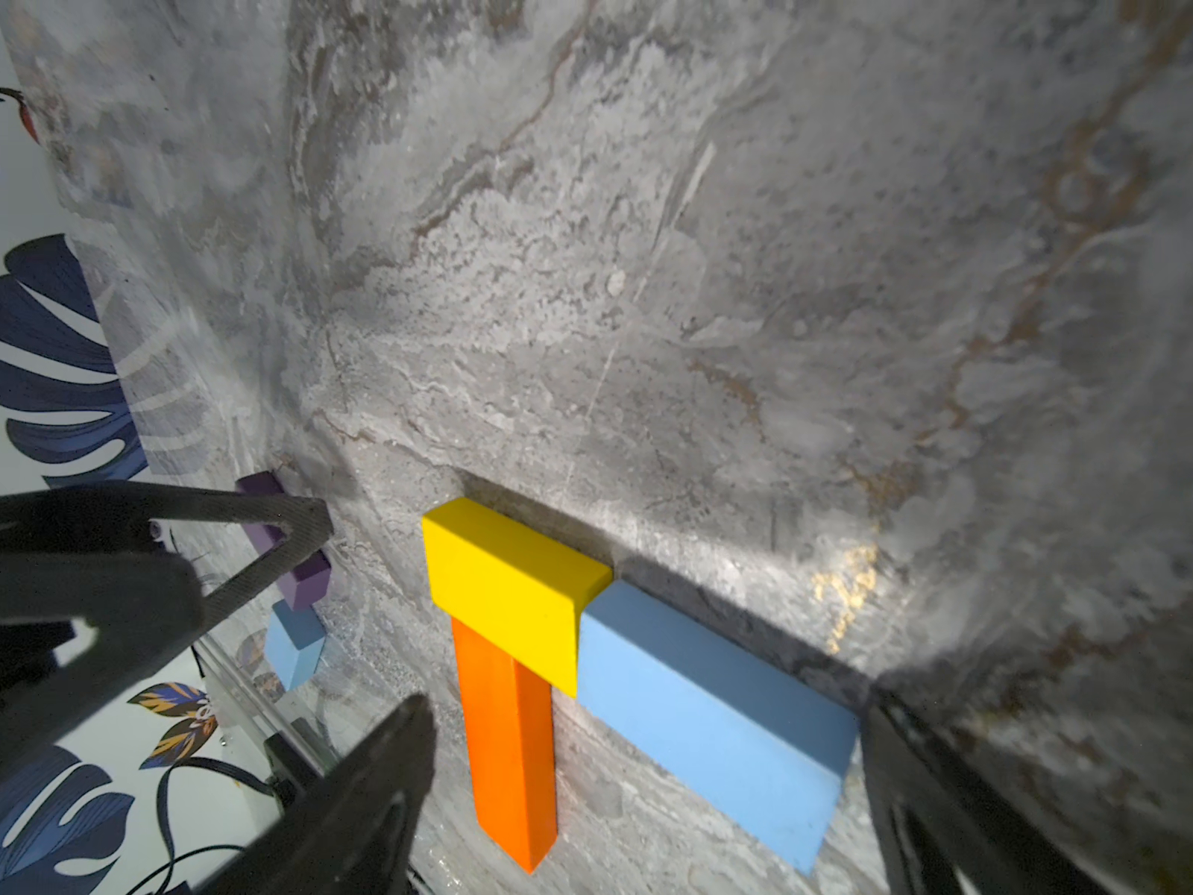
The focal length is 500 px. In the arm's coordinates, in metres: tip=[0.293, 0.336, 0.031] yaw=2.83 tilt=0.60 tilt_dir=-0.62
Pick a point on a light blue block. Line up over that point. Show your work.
Light blue block: pixel (703, 698)
Spot straight below the gripper: (683, 690)
Error right in the picture: about 0.005 m
Error up in the picture: about 0.001 m
Picture right, in the arm's axes = (cos(yaw), sin(yaw)) = (cos(2.83), sin(2.83)) = (-0.952, 0.307)
Picture up, in the arm's axes = (-sin(yaw), cos(yaw)) = (-0.307, -0.952)
Move = error right * picture right + error up * picture up = 0.005 * (-0.952, 0.307) + 0.001 * (-0.307, -0.952) = (-0.005, 0.001) m
Goal = tip + move = (0.293, 0.336) + (-0.005, 0.001) = (0.288, 0.337) m
Length of the move = sqrt((-0.005)^2 + 0.001^2) = 0.005 m
Lined up already (within 0.02 m)? 0.005 < 0.02, so yes
